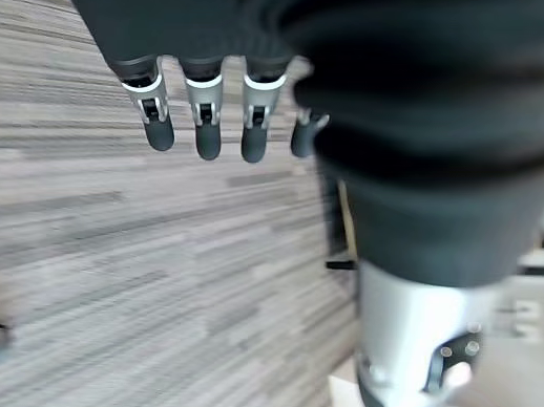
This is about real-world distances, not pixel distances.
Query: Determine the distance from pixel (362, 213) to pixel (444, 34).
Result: 42 mm
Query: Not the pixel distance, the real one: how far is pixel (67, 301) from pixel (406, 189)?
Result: 680 mm
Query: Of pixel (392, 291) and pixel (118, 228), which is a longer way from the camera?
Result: pixel (118, 228)
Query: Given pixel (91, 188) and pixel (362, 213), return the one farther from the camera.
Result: pixel (91, 188)
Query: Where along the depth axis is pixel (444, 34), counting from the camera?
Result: 49 mm
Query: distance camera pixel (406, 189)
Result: 65 mm
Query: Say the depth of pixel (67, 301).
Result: 579 mm
